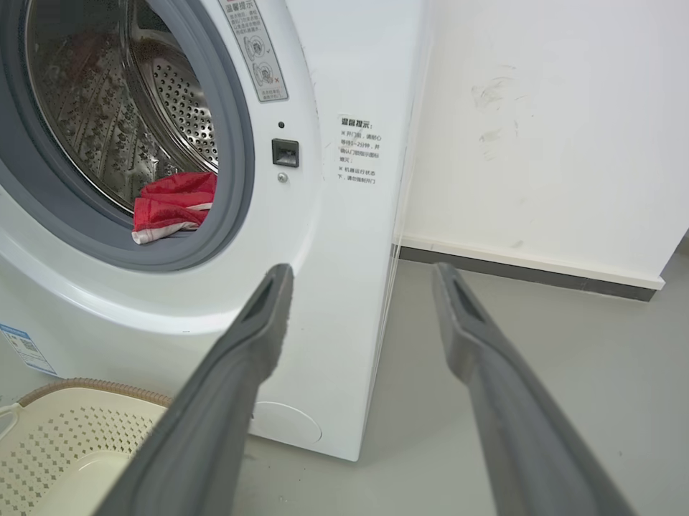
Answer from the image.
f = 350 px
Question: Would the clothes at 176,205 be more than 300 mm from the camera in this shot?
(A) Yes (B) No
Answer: (A)

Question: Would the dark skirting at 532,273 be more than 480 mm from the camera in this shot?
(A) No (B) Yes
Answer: (B)

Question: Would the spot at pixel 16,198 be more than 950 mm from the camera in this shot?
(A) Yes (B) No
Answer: (B)

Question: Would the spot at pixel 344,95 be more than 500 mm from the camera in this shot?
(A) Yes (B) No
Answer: (B)

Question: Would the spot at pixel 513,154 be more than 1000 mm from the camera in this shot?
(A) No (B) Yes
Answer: (A)

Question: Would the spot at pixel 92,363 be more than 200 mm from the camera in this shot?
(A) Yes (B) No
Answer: (A)

